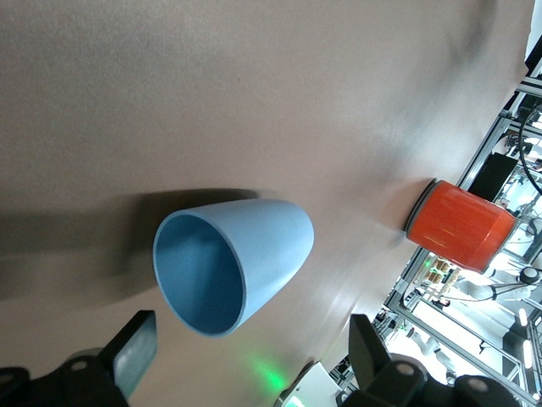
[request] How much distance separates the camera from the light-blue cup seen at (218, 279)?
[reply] I'd say 23.4 cm.
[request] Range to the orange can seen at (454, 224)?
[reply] Looks like 77.5 cm.
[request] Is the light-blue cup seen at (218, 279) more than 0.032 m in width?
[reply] Yes
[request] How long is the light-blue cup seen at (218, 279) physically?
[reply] Looks like 10.5 cm.
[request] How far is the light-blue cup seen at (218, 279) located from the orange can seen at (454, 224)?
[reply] About 71.5 cm.
